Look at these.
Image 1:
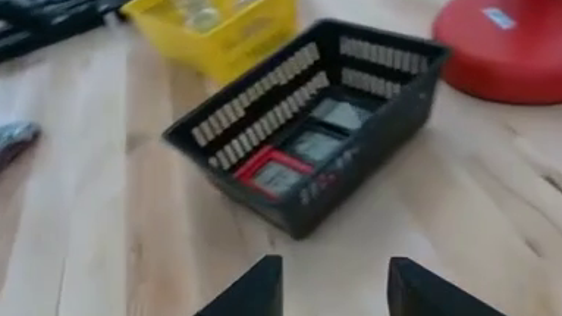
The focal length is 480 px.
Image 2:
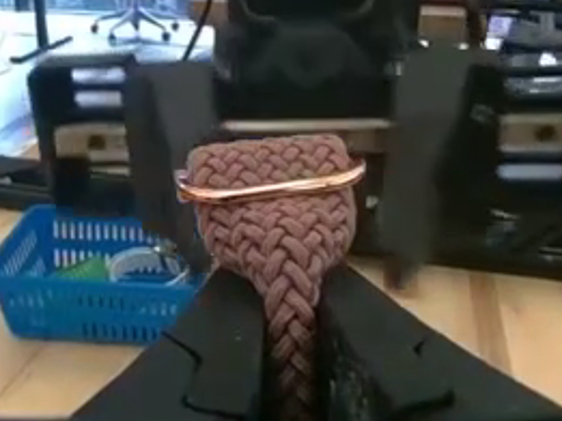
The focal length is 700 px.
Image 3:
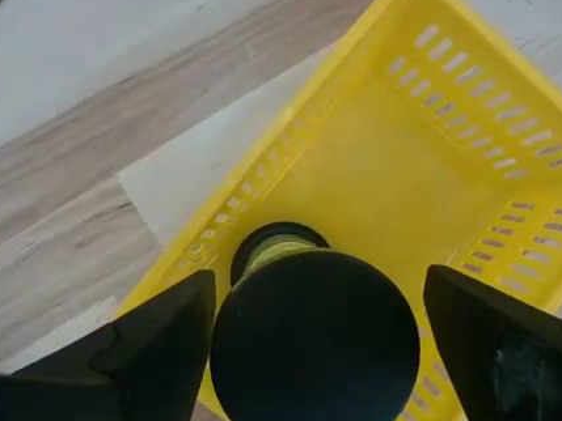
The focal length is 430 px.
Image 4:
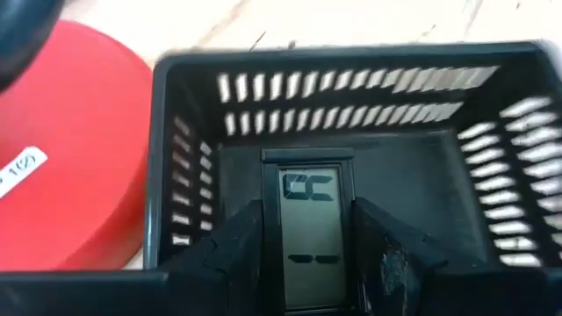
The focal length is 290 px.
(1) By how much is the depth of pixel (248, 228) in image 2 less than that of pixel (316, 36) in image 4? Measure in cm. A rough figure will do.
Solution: 10
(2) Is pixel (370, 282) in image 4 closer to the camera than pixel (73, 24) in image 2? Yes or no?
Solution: Yes
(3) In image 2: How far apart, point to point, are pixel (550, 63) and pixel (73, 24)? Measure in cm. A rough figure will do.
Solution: 499
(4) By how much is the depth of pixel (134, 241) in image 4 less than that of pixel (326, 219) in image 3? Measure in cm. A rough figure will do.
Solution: 7
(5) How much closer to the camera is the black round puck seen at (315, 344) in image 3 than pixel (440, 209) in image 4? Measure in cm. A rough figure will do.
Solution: 5
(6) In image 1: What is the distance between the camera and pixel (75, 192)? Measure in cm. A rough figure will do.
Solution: 38
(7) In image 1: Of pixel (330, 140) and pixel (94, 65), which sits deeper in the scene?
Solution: pixel (94, 65)
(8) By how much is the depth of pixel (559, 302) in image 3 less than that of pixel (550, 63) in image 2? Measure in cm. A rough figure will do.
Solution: 6
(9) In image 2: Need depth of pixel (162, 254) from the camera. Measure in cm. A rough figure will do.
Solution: 53
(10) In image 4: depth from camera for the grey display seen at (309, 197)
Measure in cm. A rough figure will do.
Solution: 10
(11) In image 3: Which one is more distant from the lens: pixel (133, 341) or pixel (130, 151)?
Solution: pixel (130, 151)
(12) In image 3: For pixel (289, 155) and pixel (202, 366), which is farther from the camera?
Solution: pixel (289, 155)
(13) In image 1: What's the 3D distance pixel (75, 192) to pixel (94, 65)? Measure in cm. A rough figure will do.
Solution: 22
